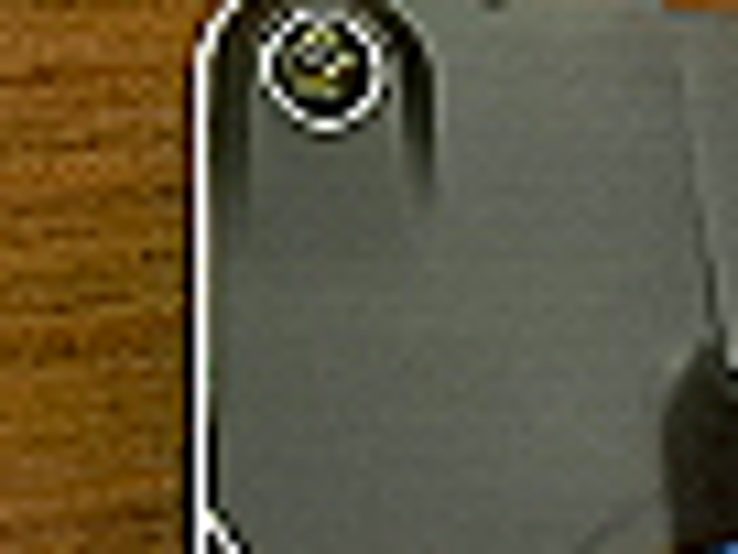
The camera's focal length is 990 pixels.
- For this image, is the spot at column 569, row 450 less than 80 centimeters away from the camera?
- yes
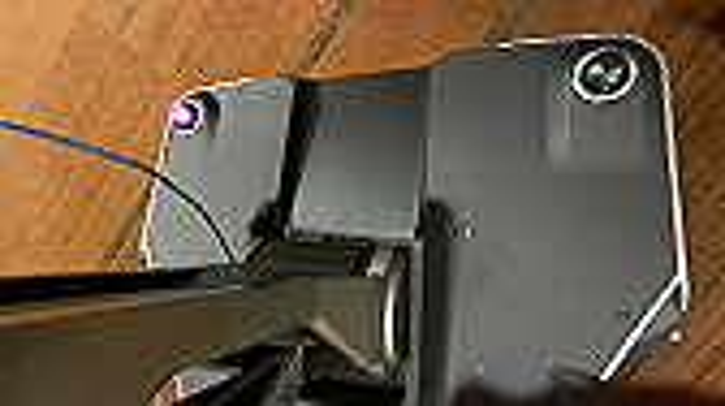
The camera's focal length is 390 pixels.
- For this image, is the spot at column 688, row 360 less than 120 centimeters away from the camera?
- yes
